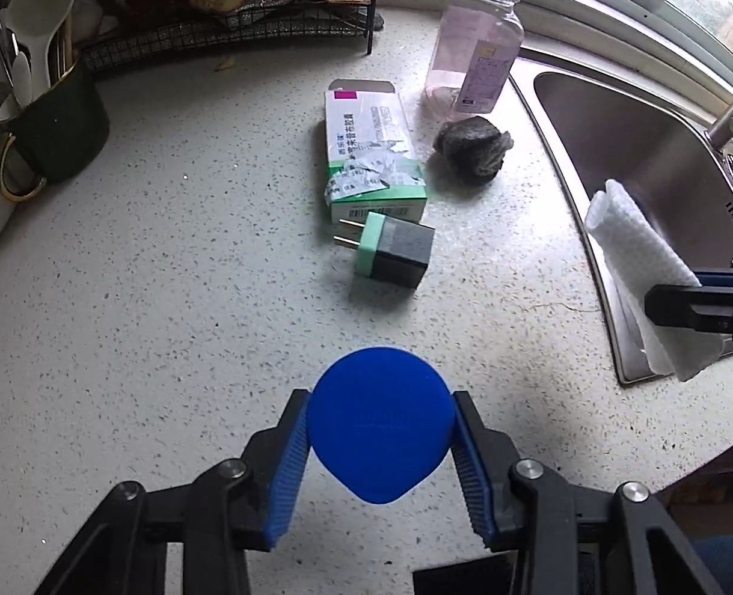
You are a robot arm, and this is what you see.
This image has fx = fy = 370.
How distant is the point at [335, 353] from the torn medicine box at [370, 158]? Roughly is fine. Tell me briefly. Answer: About 5 inches, straight-line.
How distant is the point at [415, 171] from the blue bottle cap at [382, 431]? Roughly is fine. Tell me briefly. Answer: About 7 inches, straight-line.
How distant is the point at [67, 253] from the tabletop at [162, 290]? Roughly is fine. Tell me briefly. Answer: About 4 inches, straight-line.
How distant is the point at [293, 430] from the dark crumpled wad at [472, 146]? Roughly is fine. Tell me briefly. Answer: About 9 inches, straight-line.
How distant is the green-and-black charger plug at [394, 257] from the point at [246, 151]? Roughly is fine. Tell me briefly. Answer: About 6 inches, straight-line.
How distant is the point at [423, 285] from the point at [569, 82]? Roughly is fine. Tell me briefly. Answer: About 13 inches, straight-line.
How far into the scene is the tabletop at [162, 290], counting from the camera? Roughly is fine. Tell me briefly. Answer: Depth: 9 inches.
